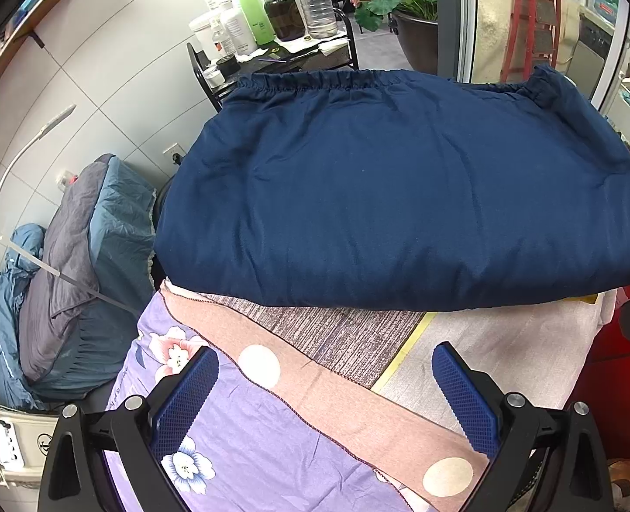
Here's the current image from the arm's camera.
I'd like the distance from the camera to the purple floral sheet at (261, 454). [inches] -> 12.4 inches
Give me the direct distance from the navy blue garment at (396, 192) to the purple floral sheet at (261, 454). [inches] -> 15.4 inches
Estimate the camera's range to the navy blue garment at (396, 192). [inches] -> 8.1 inches
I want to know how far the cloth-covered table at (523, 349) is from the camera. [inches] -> 9.7 inches
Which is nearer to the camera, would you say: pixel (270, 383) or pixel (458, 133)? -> pixel (458, 133)
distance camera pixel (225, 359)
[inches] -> 15.0 inches
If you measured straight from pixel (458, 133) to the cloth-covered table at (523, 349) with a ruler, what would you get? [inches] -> 10.5 inches
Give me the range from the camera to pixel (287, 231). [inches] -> 9.1 inches
